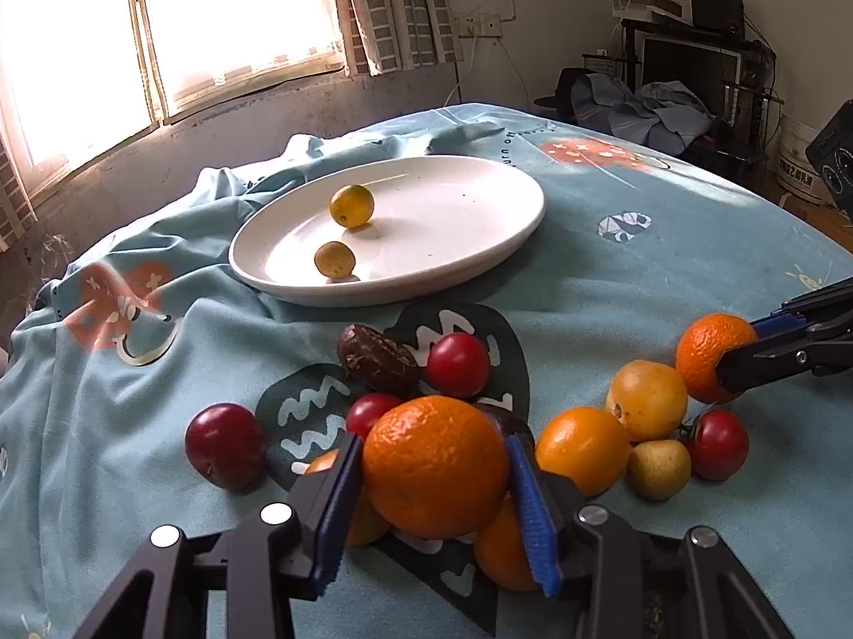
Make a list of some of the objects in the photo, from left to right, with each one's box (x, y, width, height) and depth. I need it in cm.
- red cherry tomato: [184, 403, 83, 89]; 14.7 cm
- white oval plate: [229, 155, 316, 152]; 31.7 cm
- yellow-orange round fruit: [305, 450, 86, 97]; 12.6 cm
- small yellow fruit: [314, 241, 42, 38]; 25.7 cm
- small yellow fruit: [329, 185, 46, 44]; 30.6 cm
- dark brown date: [337, 324, 84, 74]; 16.7 cm
- red cherry tomato: [345, 393, 58, 46]; 16.0 cm
- yellow-orange round fruit: [363, 395, 147, 145]; 9.9 cm
- red cherry tomato: [425, 332, 66, 66]; 17.6 cm
- yellow-orange round fruit: [474, 496, 66, 96]; 10.6 cm
- yellow-orange round fruit: [535, 407, 96, 89]; 13.0 cm
- blue-gray cloth: [571, 74, 143, 82]; 84.2 cm
- yellow-orange round fruit: [606, 360, 82, 82]; 13.7 cm
- small yellow fruit: [627, 440, 64, 61]; 12.4 cm
- red cherry tomato: [686, 409, 63, 72]; 12.2 cm

